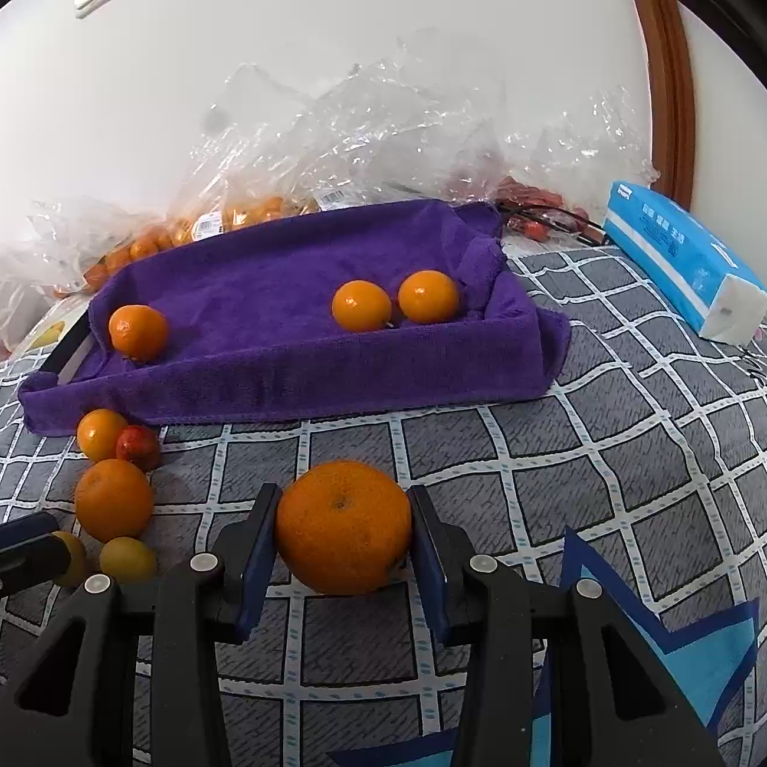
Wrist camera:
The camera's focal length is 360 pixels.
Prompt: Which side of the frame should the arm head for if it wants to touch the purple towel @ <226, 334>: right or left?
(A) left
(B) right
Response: A

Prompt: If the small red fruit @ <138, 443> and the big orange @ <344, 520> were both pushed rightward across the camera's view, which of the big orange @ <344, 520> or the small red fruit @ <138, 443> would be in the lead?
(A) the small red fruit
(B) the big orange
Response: B

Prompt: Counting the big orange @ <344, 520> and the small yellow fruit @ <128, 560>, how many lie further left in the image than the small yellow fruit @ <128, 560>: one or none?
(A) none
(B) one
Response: A

